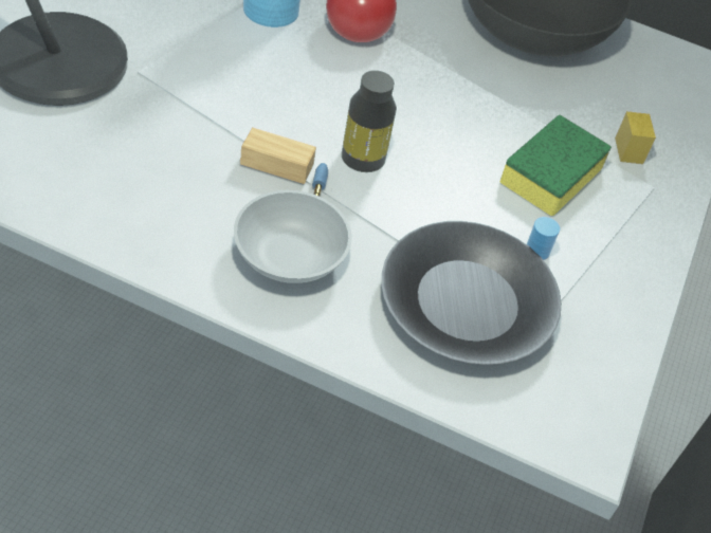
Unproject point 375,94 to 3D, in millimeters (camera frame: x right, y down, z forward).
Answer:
(17, -151, 905)

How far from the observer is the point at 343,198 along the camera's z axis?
944 millimetres

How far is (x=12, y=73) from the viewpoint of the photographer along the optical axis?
0.969m

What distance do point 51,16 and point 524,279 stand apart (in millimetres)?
535

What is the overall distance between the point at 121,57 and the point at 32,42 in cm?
8.5

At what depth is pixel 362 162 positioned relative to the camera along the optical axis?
0.959 meters

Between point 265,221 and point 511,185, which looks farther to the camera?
point 511,185

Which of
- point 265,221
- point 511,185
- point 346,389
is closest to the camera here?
point 346,389

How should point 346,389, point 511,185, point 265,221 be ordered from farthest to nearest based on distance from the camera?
point 511,185
point 265,221
point 346,389

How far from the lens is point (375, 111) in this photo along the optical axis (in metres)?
0.916

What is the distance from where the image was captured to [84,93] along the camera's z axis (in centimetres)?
97.0

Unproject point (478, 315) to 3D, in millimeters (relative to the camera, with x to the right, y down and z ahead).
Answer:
(105, 42, 870)

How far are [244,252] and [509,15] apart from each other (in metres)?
0.491

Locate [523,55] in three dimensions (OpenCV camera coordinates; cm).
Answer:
(18.4, -23.1, 112.3)

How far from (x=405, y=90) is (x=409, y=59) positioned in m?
0.051

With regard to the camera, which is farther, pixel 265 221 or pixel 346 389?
pixel 265 221

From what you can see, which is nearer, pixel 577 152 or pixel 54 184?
pixel 54 184

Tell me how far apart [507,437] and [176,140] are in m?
0.415

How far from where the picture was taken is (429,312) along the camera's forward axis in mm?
865

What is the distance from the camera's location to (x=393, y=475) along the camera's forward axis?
1.762 meters

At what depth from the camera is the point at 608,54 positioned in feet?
3.758

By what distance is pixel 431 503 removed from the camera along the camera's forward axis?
68.37 inches

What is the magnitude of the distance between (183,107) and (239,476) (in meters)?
0.886
